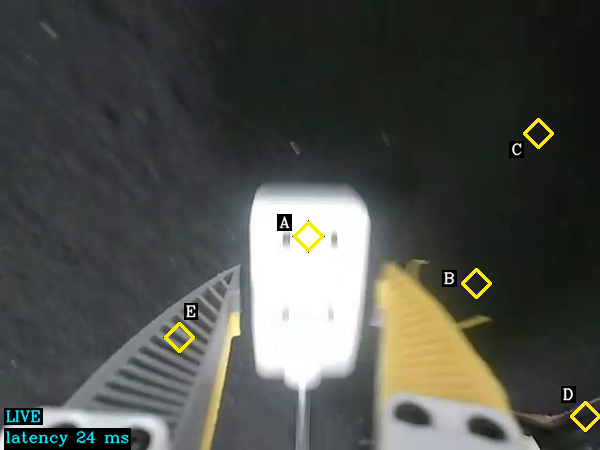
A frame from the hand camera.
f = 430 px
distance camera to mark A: 11 centimetres
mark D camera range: 19 centimetres
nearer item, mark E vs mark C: mark E
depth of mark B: 16 centimetres
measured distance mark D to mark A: 17 centimetres
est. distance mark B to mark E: 12 centimetres
